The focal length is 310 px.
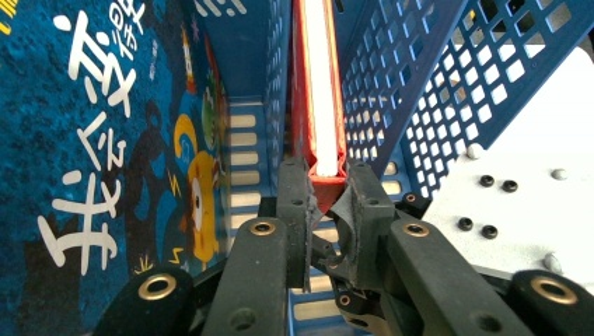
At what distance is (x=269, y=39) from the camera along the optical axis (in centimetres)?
23.7

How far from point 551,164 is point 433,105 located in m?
0.21

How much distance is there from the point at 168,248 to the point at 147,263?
0.90 inches

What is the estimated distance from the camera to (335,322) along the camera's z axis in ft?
0.98

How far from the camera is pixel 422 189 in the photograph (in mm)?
334

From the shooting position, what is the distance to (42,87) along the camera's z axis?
0.08 meters

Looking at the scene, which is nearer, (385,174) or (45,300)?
(45,300)

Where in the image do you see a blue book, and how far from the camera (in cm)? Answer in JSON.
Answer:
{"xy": [90, 140], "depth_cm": 9.4}

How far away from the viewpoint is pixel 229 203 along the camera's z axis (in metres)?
0.31

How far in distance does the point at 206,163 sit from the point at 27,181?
0.16 meters

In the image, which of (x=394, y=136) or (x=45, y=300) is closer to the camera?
(x=45, y=300)

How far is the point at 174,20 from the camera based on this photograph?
0.18 meters

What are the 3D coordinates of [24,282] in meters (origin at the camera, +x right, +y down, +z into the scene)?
(-0.062, 0.026, 0.068)

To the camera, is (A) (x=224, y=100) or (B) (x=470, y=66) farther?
(A) (x=224, y=100)

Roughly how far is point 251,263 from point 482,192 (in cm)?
9.0

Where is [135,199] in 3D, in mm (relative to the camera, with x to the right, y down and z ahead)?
(-63, 12, 119)

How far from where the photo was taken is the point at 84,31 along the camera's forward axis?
9.5cm

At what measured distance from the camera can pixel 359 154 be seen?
298 mm
